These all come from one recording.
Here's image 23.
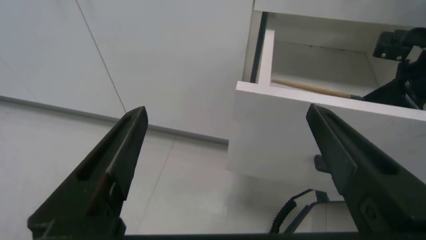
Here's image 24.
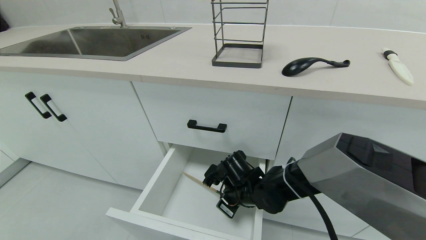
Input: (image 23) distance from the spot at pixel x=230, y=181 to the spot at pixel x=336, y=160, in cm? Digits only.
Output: 69.6
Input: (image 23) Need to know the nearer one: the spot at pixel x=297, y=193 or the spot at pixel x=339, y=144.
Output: spot at pixel x=339, y=144
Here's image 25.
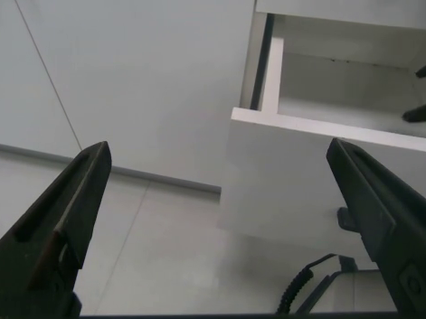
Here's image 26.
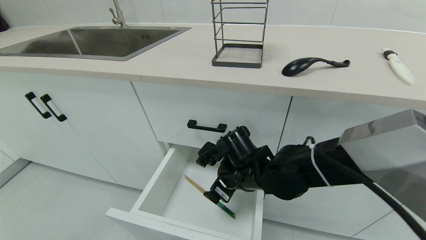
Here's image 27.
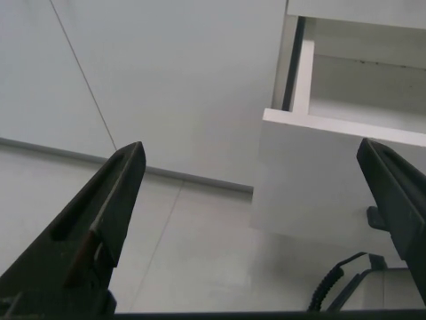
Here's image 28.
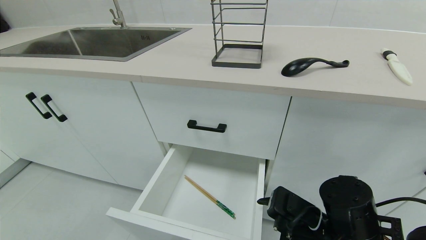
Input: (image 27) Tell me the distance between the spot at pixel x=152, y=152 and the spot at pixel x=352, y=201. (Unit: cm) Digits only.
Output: 51.5
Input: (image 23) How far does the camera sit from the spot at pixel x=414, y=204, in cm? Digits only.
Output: 6.6
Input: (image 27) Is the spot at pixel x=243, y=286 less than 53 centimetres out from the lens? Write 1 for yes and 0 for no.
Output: 0
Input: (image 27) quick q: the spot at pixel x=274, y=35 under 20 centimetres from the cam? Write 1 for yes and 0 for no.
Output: 0
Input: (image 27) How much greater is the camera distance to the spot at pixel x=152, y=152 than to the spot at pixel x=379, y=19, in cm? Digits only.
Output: 35.5
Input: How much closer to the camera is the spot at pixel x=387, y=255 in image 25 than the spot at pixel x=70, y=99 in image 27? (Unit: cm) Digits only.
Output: 57.1
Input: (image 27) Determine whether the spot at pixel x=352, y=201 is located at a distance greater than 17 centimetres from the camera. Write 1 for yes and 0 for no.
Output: 1
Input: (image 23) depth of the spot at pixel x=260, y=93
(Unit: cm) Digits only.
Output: 26.1
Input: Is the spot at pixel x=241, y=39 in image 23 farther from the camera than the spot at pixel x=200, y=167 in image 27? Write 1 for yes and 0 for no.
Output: 0
